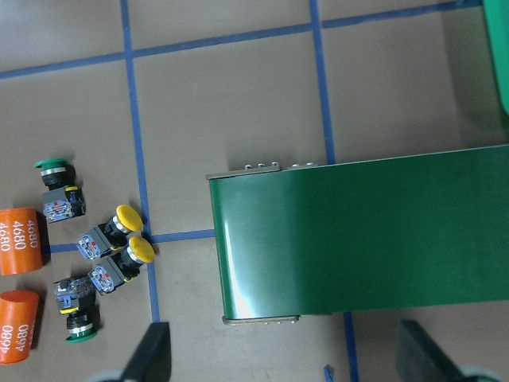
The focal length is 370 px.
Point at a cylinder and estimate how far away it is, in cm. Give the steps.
Location: (20, 240)
Edges: (21, 208), (21, 272)
Apparent span = 272 - 208 = 64 px
Real span ≈ 7.8 cm
Distance = focal length * real span / apparent span = 370 * 7.8 / 64 = 45.1 cm
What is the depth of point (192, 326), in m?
0.46
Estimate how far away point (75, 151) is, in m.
0.48
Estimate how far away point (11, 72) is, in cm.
49.2
